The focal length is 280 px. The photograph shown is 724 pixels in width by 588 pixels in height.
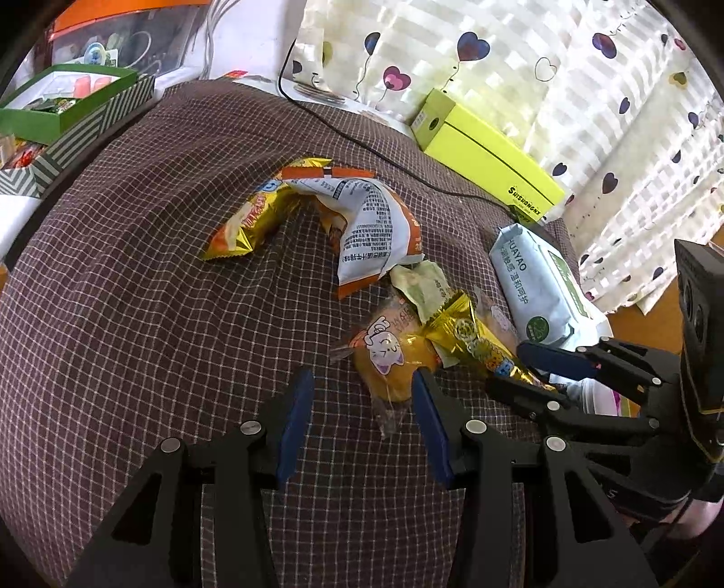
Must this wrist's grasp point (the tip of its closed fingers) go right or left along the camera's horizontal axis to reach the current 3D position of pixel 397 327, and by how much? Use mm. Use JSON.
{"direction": "right", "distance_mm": 20}

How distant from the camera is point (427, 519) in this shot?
0.389 feet

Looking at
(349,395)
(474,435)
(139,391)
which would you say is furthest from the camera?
(349,395)

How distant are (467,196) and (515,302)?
7.08 inches

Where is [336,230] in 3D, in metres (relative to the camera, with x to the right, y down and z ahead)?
(-0.015, -0.047, 0.178)

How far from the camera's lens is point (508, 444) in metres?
0.068

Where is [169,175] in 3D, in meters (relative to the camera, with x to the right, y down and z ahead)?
(-0.140, -0.093, 0.153)

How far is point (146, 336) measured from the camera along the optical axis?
0.105 m

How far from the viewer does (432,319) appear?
15.0cm

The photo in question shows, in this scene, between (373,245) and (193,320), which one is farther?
(373,245)

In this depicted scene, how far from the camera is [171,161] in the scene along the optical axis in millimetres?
159

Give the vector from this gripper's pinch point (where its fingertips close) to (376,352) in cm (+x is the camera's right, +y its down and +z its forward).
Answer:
(0.8, -1.1, 0.0)

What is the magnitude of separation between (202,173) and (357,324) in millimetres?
159

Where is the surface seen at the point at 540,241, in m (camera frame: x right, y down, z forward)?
(0.196, -0.066, 0.249)

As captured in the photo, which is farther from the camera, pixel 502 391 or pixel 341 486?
pixel 502 391

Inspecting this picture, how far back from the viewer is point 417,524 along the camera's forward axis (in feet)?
0.376

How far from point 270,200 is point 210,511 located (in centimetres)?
17.2

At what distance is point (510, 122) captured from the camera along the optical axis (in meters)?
0.411

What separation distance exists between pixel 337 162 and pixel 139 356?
22.8 cm

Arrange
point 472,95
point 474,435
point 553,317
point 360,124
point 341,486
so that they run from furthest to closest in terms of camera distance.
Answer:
point 472,95 → point 360,124 → point 553,317 → point 341,486 → point 474,435

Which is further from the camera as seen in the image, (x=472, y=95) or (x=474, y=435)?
(x=472, y=95)

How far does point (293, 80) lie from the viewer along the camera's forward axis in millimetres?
356

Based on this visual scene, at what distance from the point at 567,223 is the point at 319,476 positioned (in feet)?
2.683

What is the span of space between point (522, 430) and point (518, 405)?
0.285 feet

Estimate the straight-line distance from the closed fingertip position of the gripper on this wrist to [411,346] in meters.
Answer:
0.034

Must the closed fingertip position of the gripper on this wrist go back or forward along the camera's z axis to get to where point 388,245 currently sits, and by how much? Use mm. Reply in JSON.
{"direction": "forward", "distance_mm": 26}

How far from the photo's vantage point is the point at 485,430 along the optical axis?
0.073 metres
